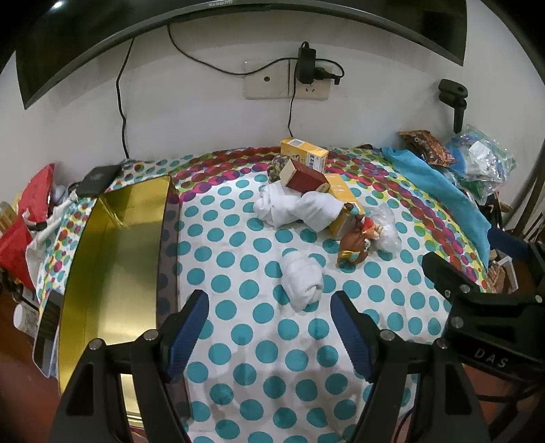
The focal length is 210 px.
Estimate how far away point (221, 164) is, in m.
0.406
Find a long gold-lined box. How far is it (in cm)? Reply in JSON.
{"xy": [115, 265], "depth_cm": 25.1}
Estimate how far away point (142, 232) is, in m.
0.291
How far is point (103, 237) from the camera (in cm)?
28.1
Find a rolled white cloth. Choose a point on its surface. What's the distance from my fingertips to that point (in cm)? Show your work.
Where the fingertips would meet: at (268, 289), depth: about 13.1 cm
Rolled white cloth: at (303, 280), depth: about 20.0 cm
Forward = object depth - fingertip depth = 20.0 - 13.1 = 6.9 cm
Right of the fingertips: about 3.4 cm
Down from the fingertips: about 1.0 cm
Distance = sqrt(forward^2 + right^2 + down^2) = sqrt(6.9^2 + 3.4^2 + 1.0^2) = 7.8 cm
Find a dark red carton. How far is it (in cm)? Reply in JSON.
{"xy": [304, 177], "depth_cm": 25.6}
